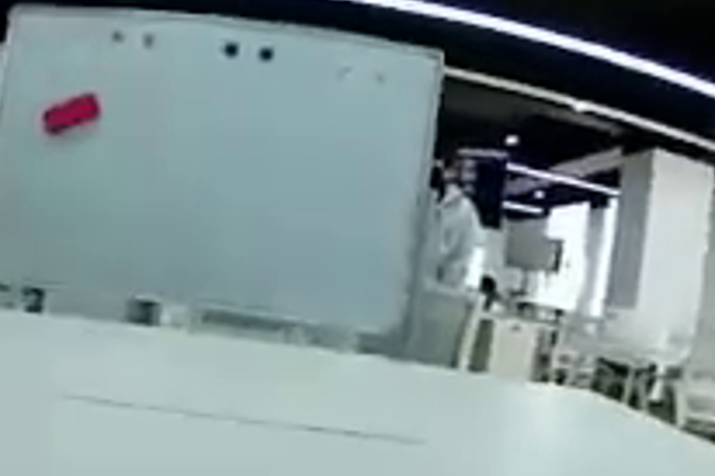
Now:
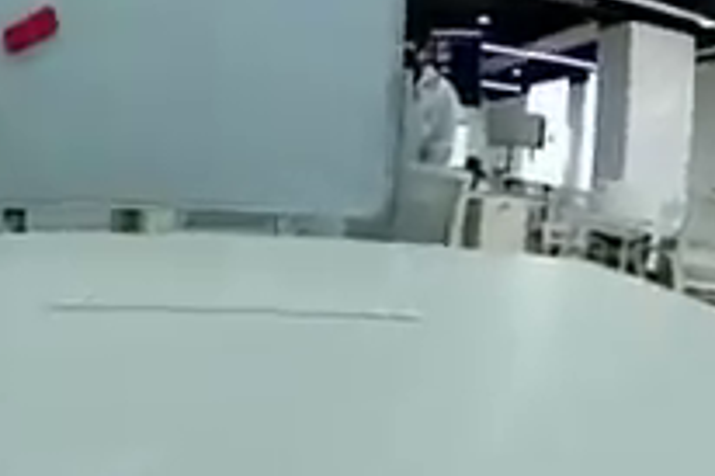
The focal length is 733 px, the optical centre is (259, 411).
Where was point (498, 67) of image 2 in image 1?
[521, 189]
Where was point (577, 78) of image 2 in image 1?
[598, 203]
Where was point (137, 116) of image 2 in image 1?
[165, 211]
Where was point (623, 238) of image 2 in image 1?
[629, 366]
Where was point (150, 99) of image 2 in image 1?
[180, 195]
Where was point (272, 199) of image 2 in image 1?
[289, 307]
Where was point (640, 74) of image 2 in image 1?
[659, 202]
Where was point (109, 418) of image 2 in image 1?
out of view
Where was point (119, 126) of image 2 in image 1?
[147, 220]
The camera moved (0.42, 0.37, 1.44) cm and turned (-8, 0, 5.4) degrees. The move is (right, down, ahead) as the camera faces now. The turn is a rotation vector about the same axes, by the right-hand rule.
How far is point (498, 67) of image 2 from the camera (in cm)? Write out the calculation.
In image 1: (521, 189)
Lens distortion: too large to triangulate
Estimated depth: about 620.3 cm
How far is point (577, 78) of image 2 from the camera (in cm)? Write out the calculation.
In image 1: (598, 203)
Lens distortion: too large to triangulate
Estimated depth: about 613.2 cm
